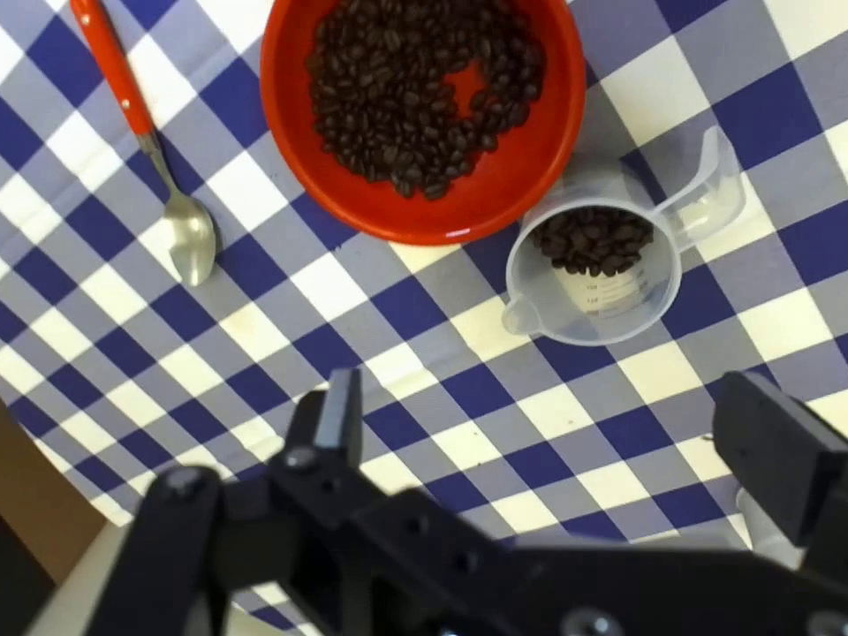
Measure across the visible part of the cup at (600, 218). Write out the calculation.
Physical span: about 8.4 cm
Opposite edges: (555, 185), (680, 279)
Span in pixels = sqrt((680 - 555)^2 + (279 - 185)^2) = 156 px
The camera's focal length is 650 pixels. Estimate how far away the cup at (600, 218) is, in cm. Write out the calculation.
Depth = focal length * physical span / span in pixels = 650 * 8.4 / 156 = 35.0 cm
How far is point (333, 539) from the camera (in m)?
0.099
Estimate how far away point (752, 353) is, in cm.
43.8
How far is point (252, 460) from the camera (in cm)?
61.7
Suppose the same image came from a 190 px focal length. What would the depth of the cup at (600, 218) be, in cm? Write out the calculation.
Depth = focal length * physical span / span in pixels = 190 * 8.4 / 156 = 10.2 cm
